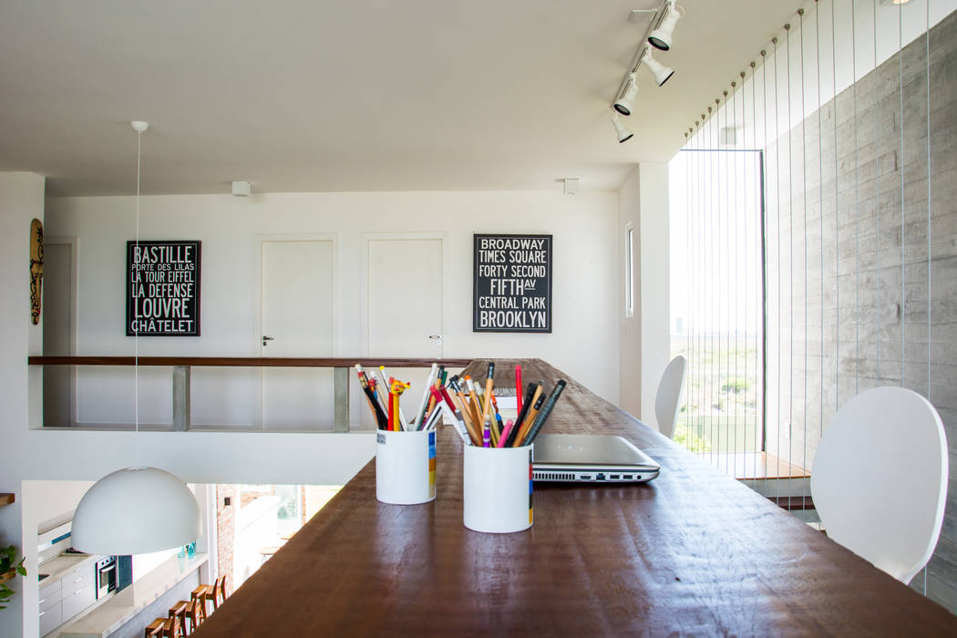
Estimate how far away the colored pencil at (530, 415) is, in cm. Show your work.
Edge pixels: (542, 385), (517, 447)
Actual span across the view: about 8.4 cm
Span in pixels = sqrt((542 - 517)^2 + (447 - 385)^2) = 67 px
Focal length: about 590 px
Distance = focal length * actual span / span in pixels = 590 * 8.4 / 67 = 74.0 cm
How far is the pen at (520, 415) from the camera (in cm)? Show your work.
Edge pixels: (534, 383), (509, 447)
Actual span across the view: about 8.6 cm
Span in pixels = sqrt((534 - 509)^2 + (447 - 383)^2) = 69 px
Distance = focal length * actual span / span in pixels = 590 * 8.6 / 69 = 73.5 cm
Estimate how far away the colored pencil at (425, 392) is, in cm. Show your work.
Edge pixels: (436, 363), (415, 430)
Actual span across the view: about 10.6 cm
Span in pixels = sqrt((436 - 415)^2 + (430 - 363)^2) = 70 px
Distance = focal length * actual span / span in pixels = 590 * 10.6 / 70 = 89.3 cm
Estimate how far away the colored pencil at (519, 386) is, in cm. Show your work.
Edge pixels: (516, 364), (518, 412)
Actual span across the view: about 6.7 cm
Span in pixels = sqrt((518 - 516)^2 + (412 - 364)^2) = 48 px
Distance = focal length * actual span / span in pixels = 590 * 6.7 / 48 = 82.4 cm
